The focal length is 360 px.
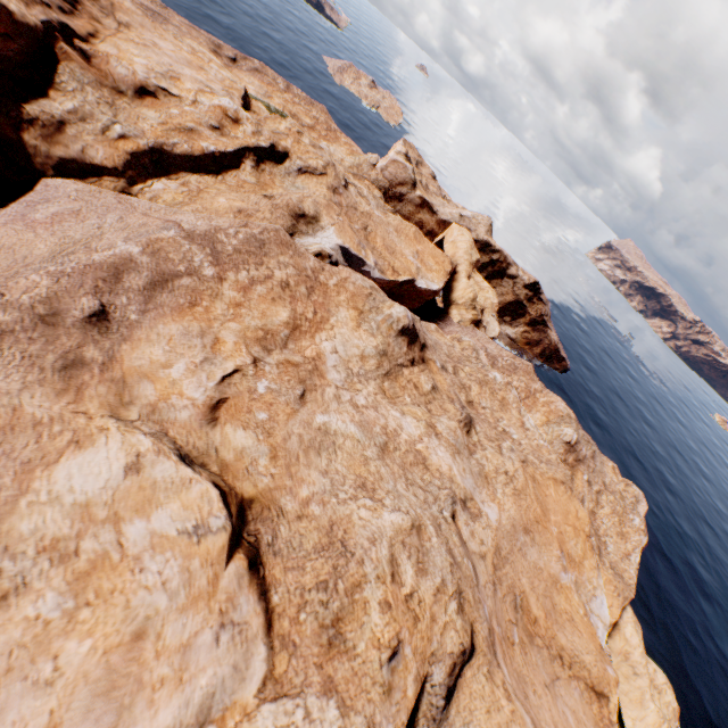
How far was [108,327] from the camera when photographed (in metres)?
15.9

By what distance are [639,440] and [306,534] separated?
86.4 m

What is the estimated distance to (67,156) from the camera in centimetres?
2261

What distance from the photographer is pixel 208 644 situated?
1142cm

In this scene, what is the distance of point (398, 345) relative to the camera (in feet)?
89.1

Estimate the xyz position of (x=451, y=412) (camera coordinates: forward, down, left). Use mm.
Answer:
(27281, 3623, -6522)

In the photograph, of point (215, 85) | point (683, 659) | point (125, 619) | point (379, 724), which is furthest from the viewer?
point (683, 659)

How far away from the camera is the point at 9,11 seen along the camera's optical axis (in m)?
21.1

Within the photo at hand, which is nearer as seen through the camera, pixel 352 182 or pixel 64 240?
pixel 64 240

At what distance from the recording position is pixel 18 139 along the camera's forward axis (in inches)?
809

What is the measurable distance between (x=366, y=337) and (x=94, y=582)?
19474mm

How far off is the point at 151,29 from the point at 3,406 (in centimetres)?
4180

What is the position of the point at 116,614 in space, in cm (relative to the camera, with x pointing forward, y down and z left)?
(1058, 729, 719)

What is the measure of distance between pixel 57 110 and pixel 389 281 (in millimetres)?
26392

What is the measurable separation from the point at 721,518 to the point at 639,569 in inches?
1941

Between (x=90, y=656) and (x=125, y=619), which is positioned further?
(x=125, y=619)

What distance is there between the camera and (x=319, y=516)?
1585 cm

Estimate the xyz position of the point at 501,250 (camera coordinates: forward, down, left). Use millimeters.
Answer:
(62594, -19463, -23570)

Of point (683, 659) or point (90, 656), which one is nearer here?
point (90, 656)

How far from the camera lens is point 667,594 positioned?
161ft

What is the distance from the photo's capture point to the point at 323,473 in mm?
18000

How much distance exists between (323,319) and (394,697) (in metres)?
19.7

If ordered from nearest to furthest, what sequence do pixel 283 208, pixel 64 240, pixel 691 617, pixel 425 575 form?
1. pixel 425 575
2. pixel 64 240
3. pixel 283 208
4. pixel 691 617
